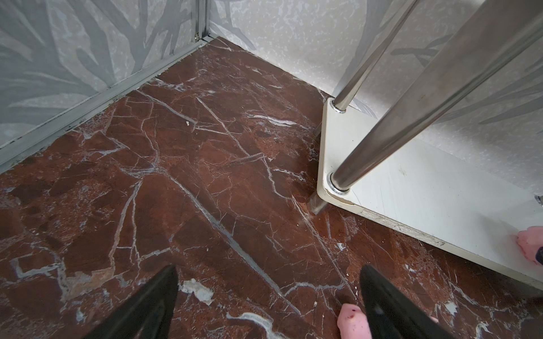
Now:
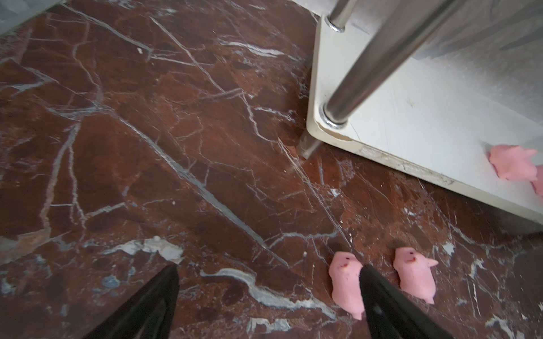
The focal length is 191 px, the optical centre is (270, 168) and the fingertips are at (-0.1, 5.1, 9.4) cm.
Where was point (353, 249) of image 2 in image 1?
[358, 302]
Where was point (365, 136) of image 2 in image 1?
[365, 201]
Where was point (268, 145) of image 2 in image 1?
[284, 201]
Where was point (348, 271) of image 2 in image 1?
[354, 323]
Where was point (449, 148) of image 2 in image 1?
[439, 212]
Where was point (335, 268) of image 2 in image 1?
[343, 320]
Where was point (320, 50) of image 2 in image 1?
[326, 128]
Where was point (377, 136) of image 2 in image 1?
[374, 201]
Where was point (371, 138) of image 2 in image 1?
[369, 202]
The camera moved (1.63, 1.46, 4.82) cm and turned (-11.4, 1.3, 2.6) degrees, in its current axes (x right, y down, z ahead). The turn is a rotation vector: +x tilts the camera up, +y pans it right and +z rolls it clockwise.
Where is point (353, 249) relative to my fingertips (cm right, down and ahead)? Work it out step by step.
Match in image 1: (358, 302)
Lens distortion: small
Without the rotation = (358, 302) rotated by (11.4, -1.3, -2.6) degrees = (348, 247)
Parallax in x = 348 − 353 = -5 px, too small to triangulate
Estimated depth ≈ 20.8 cm
Right of the camera ≈ 9.0 cm
Down from the camera ≈ 8.2 cm
From the fingertips = (right, down, depth) − fingertips = (9.0, 8.2, 20.8) − (-0.1, 5.1, 9.4) = (9.1, 3.1, 11.4) cm
Between the fingers? no
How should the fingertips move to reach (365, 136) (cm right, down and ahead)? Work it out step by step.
Match in image 1: (365, 201)
Lens distortion: small, but non-square pixels can throw off triangulation
Estimated depth ≈ 18.7 cm
Right of the camera = (x − centre x) × depth ÷ focal length = (365 − 270) × 18.7 ÷ 191 = 9.3 cm
Down from the camera = (y − centre y) × depth ÷ focal length = (136 − 168) × 18.7 ÷ 191 = -3.1 cm
From the fingertips = (right, down, depth) − fingertips = (9.3, -3.1, 18.7) − (-0.1, 5.1, 9.4) = (9.4, -8.2, 9.3) cm
Between the fingers? no
